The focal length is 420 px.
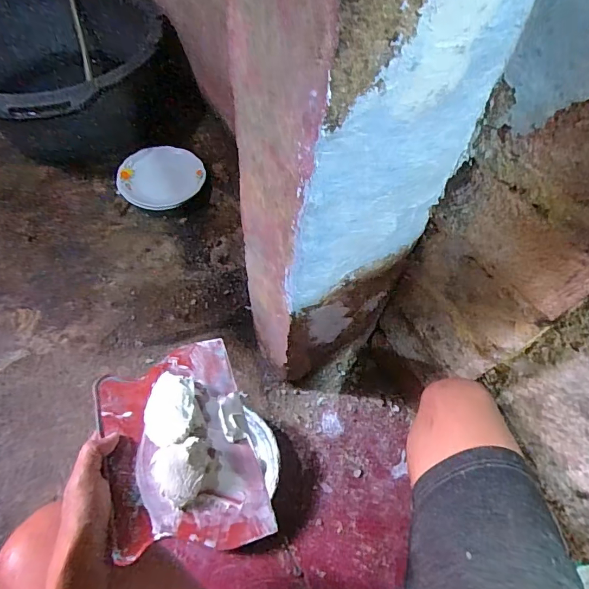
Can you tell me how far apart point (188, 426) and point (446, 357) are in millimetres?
379

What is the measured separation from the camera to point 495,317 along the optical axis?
0.492 metres

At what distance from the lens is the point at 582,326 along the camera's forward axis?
44.9cm

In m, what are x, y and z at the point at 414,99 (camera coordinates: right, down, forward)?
(0.084, -0.137, 0.299)

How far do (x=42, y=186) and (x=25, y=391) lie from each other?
1.753 ft

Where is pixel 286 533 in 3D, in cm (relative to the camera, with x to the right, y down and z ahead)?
(-1.3, 38.1, 67.7)

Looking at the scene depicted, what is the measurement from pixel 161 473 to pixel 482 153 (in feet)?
1.388

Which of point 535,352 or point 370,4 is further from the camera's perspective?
point 535,352

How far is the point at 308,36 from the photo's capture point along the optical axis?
25.6 centimetres

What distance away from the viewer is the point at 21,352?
0.805 meters

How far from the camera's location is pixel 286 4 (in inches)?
10.15

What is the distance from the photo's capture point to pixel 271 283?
1.850 feet

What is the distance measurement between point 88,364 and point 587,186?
2.684 ft

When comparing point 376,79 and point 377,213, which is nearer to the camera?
point 376,79

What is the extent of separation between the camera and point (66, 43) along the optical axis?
1.093 m

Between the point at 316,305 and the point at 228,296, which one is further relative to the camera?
the point at 228,296

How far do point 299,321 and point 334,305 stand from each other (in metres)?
0.054

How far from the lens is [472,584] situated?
0.434 m

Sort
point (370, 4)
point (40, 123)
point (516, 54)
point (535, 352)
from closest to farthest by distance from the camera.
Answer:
point (370, 4)
point (516, 54)
point (535, 352)
point (40, 123)

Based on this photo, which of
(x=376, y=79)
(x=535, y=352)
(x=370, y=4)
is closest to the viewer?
(x=370, y=4)

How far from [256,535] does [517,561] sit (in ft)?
0.875

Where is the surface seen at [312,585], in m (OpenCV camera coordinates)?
(0.026, 0.436, 0.636)

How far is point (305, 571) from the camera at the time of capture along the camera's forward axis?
647mm
